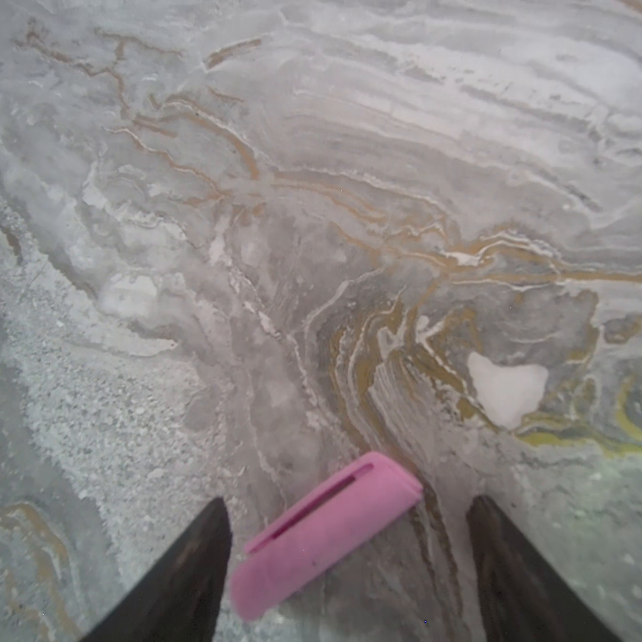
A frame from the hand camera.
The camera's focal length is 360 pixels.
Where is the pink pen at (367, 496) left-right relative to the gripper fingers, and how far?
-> 6 millimetres right
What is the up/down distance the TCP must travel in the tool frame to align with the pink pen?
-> 4 millimetres up
